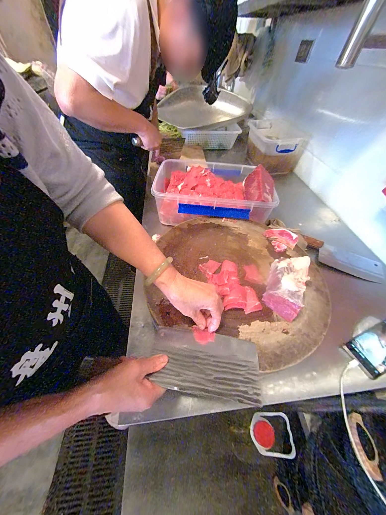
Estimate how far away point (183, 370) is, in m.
0.30
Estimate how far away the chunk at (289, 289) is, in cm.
42.1
